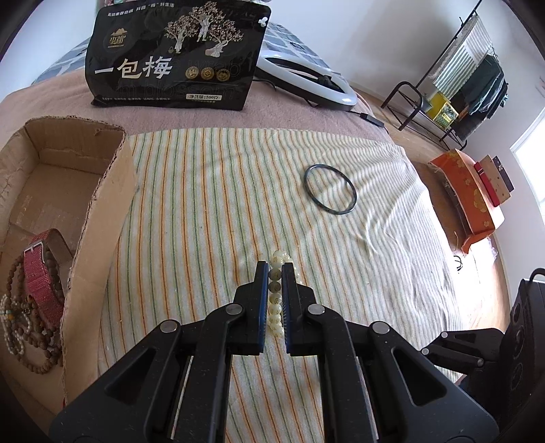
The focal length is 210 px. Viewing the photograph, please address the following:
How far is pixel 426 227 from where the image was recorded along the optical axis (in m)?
0.283

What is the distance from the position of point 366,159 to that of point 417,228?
137 millimetres

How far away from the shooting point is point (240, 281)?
154 millimetres

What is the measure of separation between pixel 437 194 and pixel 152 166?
1.575 meters

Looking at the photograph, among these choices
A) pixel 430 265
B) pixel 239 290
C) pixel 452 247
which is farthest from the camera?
pixel 452 247

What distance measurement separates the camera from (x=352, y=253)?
0.671 ft

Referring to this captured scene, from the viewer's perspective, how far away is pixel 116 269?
4.79 inches

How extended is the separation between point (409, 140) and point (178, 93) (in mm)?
1793

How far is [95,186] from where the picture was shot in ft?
0.456

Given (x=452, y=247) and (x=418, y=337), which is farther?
(x=452, y=247)

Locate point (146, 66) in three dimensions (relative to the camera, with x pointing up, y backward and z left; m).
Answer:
(0.183, -0.175, 0.156)

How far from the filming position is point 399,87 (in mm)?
1346

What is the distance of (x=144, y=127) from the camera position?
7.73 inches

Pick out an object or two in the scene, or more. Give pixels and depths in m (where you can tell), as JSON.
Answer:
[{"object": "cardboard box", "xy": [99, 191], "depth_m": 0.085}, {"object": "dark thin bangle", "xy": [329, 194]}, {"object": "pale yellow bead bracelet", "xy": [275, 300]}, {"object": "white ring light", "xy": [307, 82]}, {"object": "red strap", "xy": [43, 273]}, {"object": "black snack bag", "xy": [174, 55], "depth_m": 0.178}]

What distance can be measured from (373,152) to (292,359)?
32.9 cm

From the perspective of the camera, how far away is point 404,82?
4.139ft

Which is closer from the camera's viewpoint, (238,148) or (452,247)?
(238,148)

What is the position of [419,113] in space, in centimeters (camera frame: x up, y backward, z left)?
(109.9, -168.3, -159.5)
